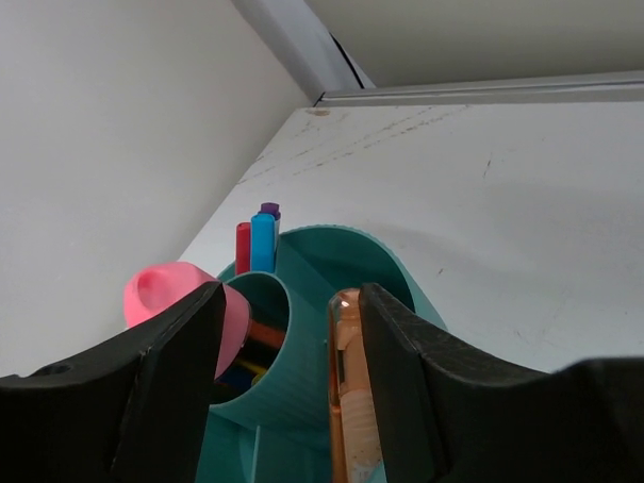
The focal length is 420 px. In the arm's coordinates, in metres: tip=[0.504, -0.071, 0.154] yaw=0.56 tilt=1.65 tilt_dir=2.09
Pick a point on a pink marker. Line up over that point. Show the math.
Pink marker: at (158, 286)
Where the gripper would land: (323, 322)
Offset right in the picture ≈ -0.042 m
Offset up in the picture ≈ 0.001 m
Picture right, in the arm's axes = (cos(yaw), sin(yaw)) = (cos(0.56), sin(0.56)) = (0.847, 0.531)
Picture up, in the arm's axes = (-sin(yaw), cos(yaw)) = (-0.531, 0.847)
Move = offset right × picture right + offset up × picture up = -0.042 × (0.847, 0.531) + 0.001 × (-0.531, 0.847) = (-0.036, -0.021) m
Target = tip + move = (0.504, -0.071) + (-0.036, -0.021) = (0.468, -0.092) m
Length of the move = √((-0.036)² + (-0.021)²) = 0.042 m
Lined up to begin with (within 0.02 m)? 0.042 ≥ 0.02, so no
